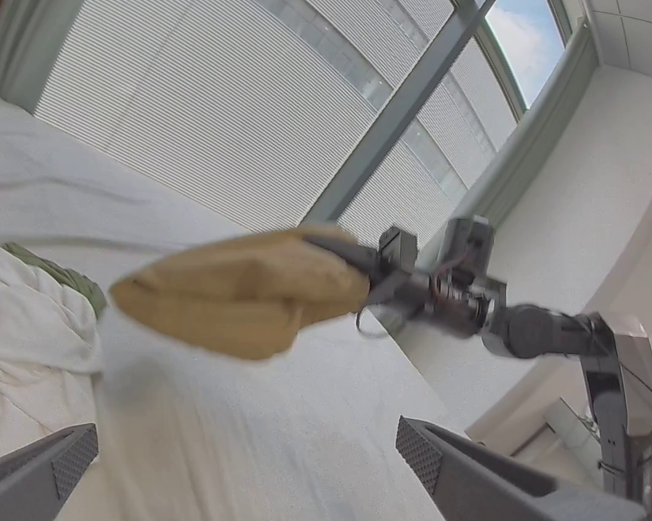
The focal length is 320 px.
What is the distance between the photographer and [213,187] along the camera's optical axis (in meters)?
1.30

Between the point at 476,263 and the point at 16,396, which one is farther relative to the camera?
the point at 476,263

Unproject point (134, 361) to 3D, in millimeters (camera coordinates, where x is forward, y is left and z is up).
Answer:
(358, 249, -138)

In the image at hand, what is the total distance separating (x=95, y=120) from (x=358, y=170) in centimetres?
116.6

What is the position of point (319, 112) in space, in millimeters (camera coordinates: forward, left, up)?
(1387, 6, 671)

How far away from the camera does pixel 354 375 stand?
0.83m

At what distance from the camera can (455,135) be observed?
171.5cm

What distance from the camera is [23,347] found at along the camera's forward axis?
0.20 m

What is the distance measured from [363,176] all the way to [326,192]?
19.9 cm

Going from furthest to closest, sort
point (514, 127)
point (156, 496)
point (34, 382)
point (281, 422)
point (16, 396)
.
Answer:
point (514, 127) > point (281, 422) > point (156, 496) > point (34, 382) > point (16, 396)

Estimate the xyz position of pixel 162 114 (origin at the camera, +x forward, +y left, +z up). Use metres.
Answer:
(1.040, 0.596, 0.574)

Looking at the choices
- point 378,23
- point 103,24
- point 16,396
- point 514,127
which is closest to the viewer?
point 16,396

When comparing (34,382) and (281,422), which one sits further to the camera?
(281,422)

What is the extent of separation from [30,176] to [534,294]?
235.5 centimetres

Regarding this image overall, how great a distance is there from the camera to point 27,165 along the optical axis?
0.49 meters

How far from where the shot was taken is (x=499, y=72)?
1.69m

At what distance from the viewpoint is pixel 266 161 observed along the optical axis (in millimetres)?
1375

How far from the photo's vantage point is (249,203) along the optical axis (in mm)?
1434

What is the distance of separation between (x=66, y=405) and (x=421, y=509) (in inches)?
25.25

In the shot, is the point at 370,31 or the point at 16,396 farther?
the point at 370,31

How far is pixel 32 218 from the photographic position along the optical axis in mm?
390

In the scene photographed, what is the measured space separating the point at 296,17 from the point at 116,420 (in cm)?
144.9

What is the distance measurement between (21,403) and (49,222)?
0.38 m
